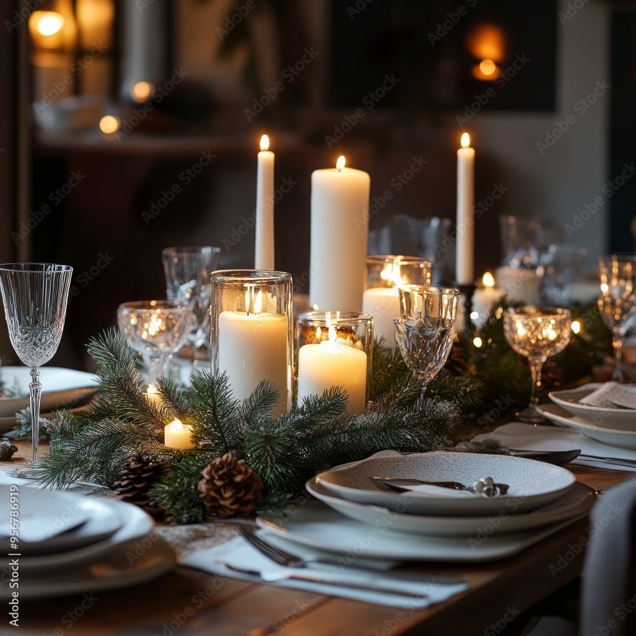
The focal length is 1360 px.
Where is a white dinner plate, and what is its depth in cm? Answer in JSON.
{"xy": [388, 541], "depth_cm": 113.8}
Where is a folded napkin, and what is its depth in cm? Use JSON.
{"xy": [334, 577], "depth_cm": 108.4}
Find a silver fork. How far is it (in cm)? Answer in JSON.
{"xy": [334, 567], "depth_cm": 110.3}
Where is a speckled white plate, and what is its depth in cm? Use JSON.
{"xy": [463, 523], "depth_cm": 113.1}
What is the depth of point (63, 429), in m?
1.39
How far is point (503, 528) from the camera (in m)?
1.15
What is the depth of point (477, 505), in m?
1.15
